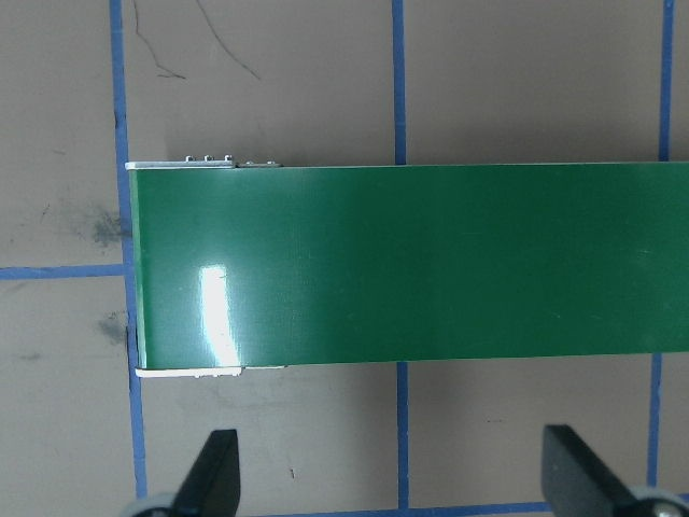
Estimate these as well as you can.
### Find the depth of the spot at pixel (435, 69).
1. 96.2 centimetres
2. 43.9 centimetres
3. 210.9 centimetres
2.

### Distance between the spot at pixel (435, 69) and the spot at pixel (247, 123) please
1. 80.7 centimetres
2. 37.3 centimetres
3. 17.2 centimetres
3.

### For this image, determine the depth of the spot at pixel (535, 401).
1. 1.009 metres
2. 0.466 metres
2.

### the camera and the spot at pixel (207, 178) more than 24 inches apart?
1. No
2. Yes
1.

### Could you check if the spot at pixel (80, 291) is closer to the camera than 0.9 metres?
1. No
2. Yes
2.

